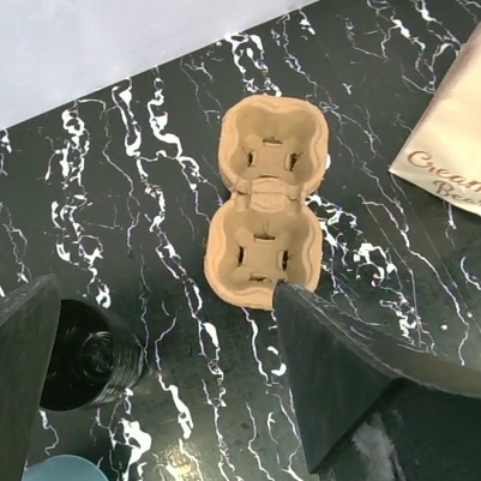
Which edge of the black cup at (96, 358), left or right as the camera sees it, should a person grab to hold it at the end farthest from the gripper?
left
If the gripper swept sideways toward the black cup at (96, 358), which of its sides, right or left, would the gripper reach first, as seen from the camera?
right
Would it be wrong to say the part of the white paper bag at (478, 150) is in the right half of the picture?
no
